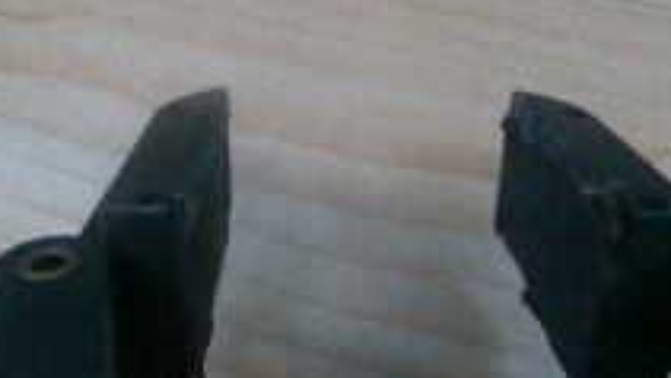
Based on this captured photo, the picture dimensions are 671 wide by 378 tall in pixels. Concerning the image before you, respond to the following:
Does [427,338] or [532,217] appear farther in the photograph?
[427,338]

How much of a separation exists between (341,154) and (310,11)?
40mm

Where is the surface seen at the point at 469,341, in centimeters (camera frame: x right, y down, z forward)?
(2.2, 2.5, 11.7)

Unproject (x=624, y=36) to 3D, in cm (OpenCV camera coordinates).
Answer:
(6.4, -3.4, 15.3)

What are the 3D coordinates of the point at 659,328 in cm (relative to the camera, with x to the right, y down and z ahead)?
(3.4, 1.4, 7.6)

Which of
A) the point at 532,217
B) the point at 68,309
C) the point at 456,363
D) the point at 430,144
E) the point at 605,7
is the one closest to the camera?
the point at 68,309

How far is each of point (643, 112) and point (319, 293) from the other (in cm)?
7.6

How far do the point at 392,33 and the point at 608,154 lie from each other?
0.080 m

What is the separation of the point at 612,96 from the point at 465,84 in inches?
1.18

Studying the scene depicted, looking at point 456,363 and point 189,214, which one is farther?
point 456,363

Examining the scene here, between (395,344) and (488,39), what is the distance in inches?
2.83

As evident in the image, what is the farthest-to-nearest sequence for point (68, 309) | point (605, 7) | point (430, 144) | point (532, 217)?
point (605, 7), point (430, 144), point (532, 217), point (68, 309)

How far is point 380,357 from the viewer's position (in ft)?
0.380

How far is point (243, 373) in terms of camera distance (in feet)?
0.373

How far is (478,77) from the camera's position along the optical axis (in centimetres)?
14.6

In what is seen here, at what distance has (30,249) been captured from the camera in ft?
0.222

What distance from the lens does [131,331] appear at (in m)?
0.073

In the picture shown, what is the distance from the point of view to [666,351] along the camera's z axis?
0.077 meters

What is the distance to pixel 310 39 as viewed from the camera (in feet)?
0.494

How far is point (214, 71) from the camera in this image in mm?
146

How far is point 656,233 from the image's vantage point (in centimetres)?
7.1
